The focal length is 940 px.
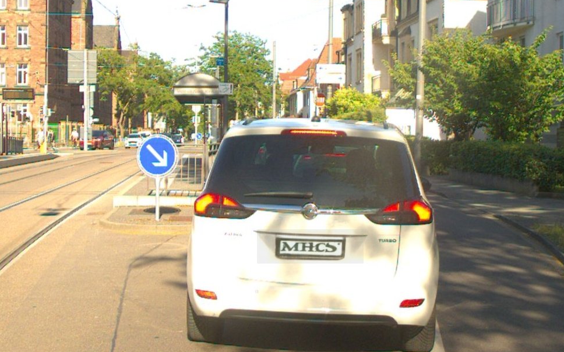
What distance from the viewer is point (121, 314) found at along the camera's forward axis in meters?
7.96

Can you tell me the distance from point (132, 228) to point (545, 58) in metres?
17.8

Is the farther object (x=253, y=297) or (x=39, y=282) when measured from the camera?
(x=39, y=282)

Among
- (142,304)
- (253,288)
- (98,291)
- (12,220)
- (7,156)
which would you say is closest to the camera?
(253,288)

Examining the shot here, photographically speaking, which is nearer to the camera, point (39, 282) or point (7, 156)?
point (39, 282)

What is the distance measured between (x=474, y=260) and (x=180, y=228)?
4.82m

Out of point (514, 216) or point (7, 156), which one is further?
point (7, 156)

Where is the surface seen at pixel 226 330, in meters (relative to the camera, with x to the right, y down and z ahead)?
(-0.37, 0.99, 6.36)

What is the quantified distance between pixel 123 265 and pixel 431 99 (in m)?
25.6

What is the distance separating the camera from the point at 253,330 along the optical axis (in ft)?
20.8

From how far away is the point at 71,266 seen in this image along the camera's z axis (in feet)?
35.9

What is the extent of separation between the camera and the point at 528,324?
26.8 ft

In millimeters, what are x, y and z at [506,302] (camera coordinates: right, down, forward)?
(2181, 1172, 9237)

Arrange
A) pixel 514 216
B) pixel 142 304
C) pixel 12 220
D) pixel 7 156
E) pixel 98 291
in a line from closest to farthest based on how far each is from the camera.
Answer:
1. pixel 142 304
2. pixel 98 291
3. pixel 12 220
4. pixel 514 216
5. pixel 7 156

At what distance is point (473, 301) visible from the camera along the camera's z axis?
9177 mm

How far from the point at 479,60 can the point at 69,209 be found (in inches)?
662

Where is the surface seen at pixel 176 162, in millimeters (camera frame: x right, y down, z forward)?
(-1991, -255, 17825)

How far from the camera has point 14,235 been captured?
46.4 ft

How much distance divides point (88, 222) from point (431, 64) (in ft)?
70.0

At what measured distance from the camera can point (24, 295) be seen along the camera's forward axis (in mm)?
8837

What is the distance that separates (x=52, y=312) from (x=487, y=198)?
668 inches

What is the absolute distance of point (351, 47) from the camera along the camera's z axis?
72591 millimetres

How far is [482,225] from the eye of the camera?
55.6ft
